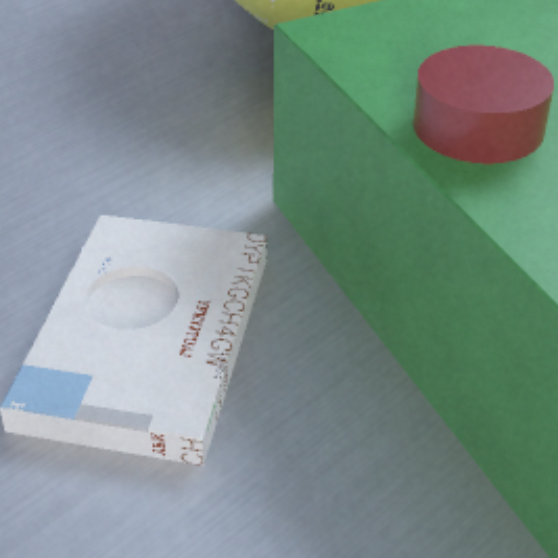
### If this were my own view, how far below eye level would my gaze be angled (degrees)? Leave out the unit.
41

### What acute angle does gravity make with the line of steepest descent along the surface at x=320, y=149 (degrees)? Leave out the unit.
0

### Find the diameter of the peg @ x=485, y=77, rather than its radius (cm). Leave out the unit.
3

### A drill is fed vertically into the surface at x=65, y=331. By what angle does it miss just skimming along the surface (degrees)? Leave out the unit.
90

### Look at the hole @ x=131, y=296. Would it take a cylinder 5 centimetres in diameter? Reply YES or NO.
NO

